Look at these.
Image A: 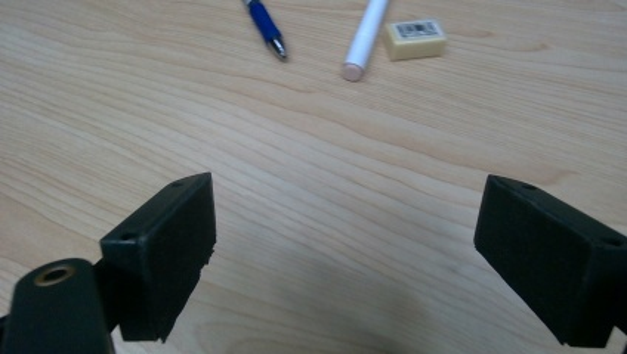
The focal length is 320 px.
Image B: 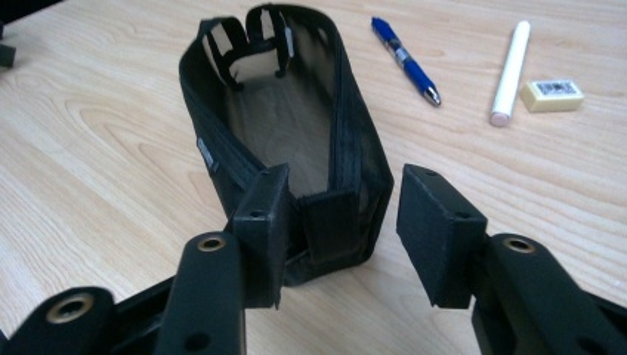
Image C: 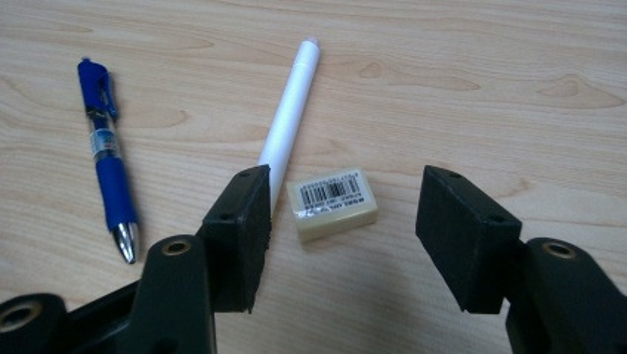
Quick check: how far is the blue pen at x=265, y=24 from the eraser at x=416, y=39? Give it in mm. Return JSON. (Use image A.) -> {"value_mm": 94}
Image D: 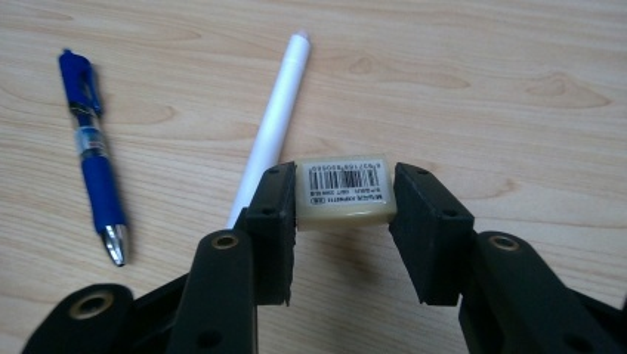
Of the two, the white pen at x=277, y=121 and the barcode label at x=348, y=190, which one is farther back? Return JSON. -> {"value": "white pen"}
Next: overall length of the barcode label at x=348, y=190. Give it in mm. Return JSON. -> {"value_mm": 23}
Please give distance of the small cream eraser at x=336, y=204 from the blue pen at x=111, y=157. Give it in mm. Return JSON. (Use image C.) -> {"value_mm": 107}
